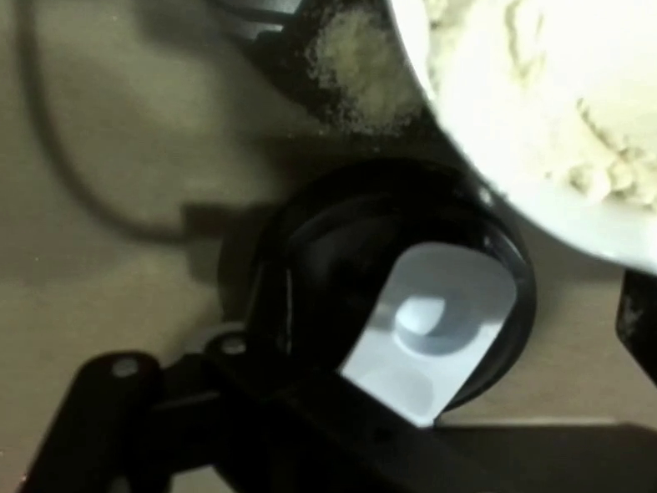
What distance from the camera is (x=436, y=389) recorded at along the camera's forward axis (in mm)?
199

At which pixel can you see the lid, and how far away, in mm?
(381, 240), 189 mm

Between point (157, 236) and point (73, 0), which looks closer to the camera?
point (73, 0)

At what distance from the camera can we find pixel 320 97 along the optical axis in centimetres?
19.1

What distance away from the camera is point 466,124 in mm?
122

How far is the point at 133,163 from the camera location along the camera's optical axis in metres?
0.203

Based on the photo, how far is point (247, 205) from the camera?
0.689ft

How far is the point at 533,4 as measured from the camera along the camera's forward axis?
0.384 feet

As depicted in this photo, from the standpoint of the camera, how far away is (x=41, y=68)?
7.38 inches

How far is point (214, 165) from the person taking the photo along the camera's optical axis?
7.99 inches

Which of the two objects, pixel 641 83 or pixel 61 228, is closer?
pixel 641 83

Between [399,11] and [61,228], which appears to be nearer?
[399,11]

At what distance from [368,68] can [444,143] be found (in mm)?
35

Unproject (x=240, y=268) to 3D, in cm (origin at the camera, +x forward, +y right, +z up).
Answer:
(22.2, -3.2, -0.8)

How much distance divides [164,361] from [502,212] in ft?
0.461

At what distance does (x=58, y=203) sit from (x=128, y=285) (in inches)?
1.50

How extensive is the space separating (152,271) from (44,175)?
4.9 cm

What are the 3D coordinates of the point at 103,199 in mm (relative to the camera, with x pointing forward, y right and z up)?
(209, -76, 16)
